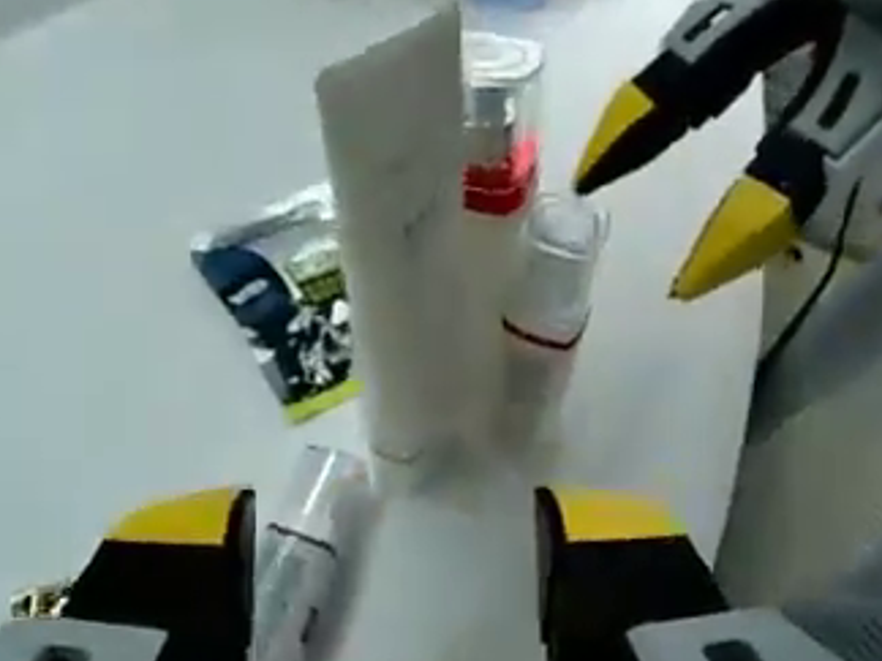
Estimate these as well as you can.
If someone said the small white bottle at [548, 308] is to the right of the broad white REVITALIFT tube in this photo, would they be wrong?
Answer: No.
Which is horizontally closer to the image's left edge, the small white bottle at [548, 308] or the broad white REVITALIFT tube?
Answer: The broad white REVITALIFT tube.
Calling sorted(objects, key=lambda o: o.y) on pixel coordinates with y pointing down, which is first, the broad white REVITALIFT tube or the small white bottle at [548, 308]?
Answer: The broad white REVITALIFT tube.
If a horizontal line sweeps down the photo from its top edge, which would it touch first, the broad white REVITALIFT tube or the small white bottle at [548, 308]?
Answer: The broad white REVITALIFT tube.
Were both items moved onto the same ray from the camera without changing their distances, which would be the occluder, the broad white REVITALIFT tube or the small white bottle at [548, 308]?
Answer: The broad white REVITALIFT tube.
